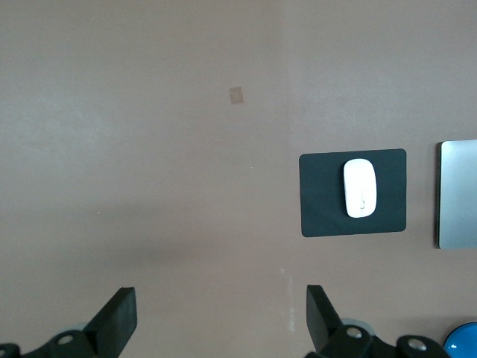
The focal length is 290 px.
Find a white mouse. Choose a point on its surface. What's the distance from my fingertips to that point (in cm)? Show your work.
Where the fingertips would meet: at (222, 291), depth ≈ 16.4 cm
White mouse: at (358, 171), depth ≈ 53.5 cm
Ahead = object depth - fingertip depth = 53.5 - 16.4 = 37.1 cm
Right of the fingertips ≈ 23.0 cm
Down from the fingertips ≈ -8.1 cm
Straight-line distance = sqrt(ahead^2 + right^2 + down^2) = sqrt(37.1^2 + 23.0^2 + (-8.1)^2) = 44.4 cm
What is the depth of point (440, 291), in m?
0.577
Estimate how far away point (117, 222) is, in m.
0.558
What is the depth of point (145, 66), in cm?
52.7
